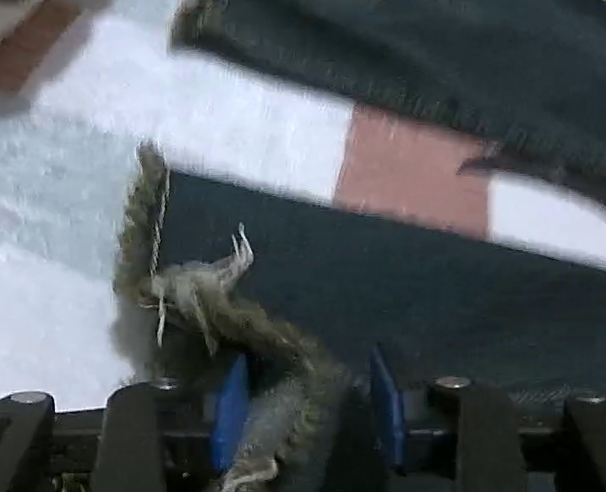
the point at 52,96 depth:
22.9 centimetres
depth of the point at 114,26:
26.2 centimetres
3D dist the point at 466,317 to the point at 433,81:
12.1 centimetres
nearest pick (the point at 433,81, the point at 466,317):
the point at 466,317
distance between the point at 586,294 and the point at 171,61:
20.1 centimetres
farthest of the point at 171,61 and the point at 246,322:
the point at 171,61
